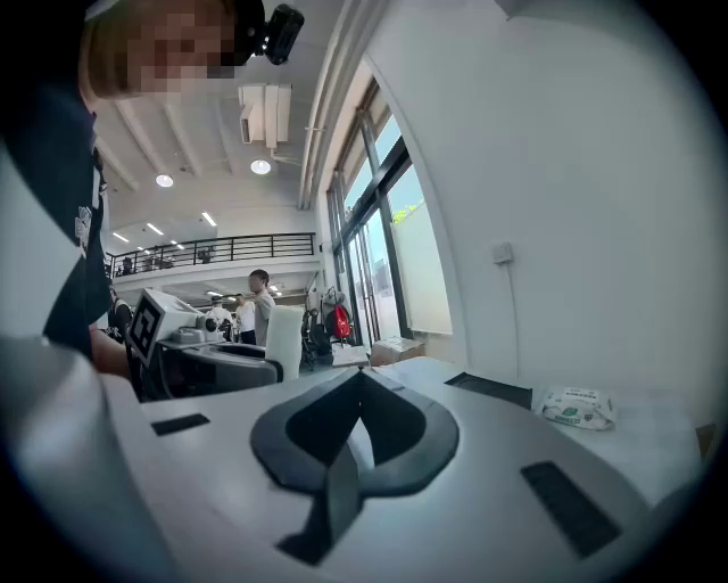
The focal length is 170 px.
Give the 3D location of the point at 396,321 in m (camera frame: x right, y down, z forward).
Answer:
(0.415, 0.436, 2.137)

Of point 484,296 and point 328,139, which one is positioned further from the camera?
point 328,139

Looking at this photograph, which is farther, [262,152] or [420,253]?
[262,152]

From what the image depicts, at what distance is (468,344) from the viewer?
875mm

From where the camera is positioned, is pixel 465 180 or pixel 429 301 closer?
pixel 465 180

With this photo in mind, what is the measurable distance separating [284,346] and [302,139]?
512.2 cm

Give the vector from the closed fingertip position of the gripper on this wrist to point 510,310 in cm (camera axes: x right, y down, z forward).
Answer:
(68.1, 5.3, 54.2)

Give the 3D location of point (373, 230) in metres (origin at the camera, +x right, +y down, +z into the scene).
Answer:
(0.148, -0.847, 2.486)

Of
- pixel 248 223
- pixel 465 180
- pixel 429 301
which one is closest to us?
pixel 465 180

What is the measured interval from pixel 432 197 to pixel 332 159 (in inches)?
146.49

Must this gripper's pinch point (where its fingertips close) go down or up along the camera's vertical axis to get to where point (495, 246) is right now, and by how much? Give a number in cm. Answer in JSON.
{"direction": "up", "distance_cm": 24.4}

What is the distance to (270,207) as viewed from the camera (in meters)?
4.691

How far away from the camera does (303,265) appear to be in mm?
4897

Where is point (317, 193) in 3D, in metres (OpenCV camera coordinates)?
(-1.296, -2.672, 4.429)

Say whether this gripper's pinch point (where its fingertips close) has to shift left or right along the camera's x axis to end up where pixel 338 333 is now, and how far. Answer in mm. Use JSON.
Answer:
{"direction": "left", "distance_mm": 461}

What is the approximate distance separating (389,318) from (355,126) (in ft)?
12.217

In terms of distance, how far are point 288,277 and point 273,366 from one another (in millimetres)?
5496

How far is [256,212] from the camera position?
4527 mm

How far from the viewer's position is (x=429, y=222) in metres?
1.487

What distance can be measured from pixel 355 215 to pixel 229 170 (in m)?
4.834

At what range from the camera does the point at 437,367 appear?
0.817 metres

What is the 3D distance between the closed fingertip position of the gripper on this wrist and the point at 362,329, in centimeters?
320.2

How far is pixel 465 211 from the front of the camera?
81.0 cm

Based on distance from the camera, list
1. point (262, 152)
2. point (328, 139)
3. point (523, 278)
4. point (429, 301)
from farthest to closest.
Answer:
point (262, 152), point (328, 139), point (429, 301), point (523, 278)

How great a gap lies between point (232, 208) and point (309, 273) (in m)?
3.207

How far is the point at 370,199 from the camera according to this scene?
2.288m

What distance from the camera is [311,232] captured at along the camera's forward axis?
5009 millimetres
